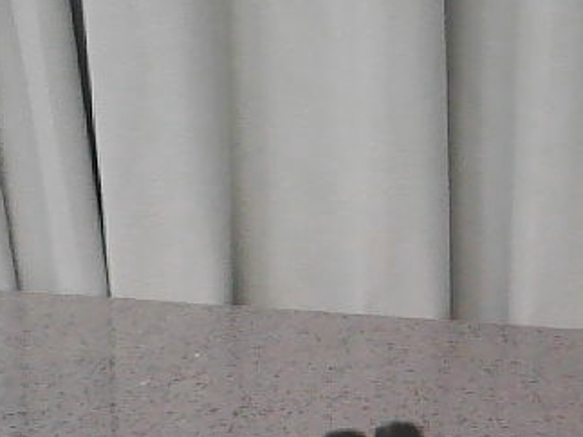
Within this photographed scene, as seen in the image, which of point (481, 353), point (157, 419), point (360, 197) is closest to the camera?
point (157, 419)

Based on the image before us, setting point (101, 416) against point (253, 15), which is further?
point (253, 15)

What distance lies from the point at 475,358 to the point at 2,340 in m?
0.322

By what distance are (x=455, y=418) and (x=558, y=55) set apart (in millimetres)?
253

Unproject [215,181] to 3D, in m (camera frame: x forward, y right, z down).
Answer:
(0.665, -0.056, -0.027)

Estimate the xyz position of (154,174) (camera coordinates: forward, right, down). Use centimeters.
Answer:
(66.3, -10.0, -3.2)

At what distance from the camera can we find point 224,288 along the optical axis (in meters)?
0.686

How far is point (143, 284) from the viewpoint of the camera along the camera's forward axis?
69.1 centimetres

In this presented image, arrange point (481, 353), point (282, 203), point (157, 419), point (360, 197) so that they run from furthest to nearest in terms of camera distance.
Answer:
point (282, 203) → point (360, 197) → point (481, 353) → point (157, 419)

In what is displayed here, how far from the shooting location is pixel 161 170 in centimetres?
66.1

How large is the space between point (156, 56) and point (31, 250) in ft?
0.627

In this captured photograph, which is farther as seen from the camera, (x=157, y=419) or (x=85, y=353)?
(x=85, y=353)

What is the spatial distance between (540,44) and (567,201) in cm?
11.0

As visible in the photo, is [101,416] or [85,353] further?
[85,353]

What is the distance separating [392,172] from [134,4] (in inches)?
8.34

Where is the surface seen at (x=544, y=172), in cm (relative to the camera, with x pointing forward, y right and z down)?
(60.6, 17.6, -3.2)

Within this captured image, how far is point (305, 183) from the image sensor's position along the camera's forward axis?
26.17 inches

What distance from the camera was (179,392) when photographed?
1.779ft

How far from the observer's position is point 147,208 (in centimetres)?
67.2

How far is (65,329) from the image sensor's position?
64.0 centimetres

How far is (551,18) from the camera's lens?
0.578m

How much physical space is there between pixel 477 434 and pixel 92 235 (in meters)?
0.347

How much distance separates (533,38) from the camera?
1.928ft
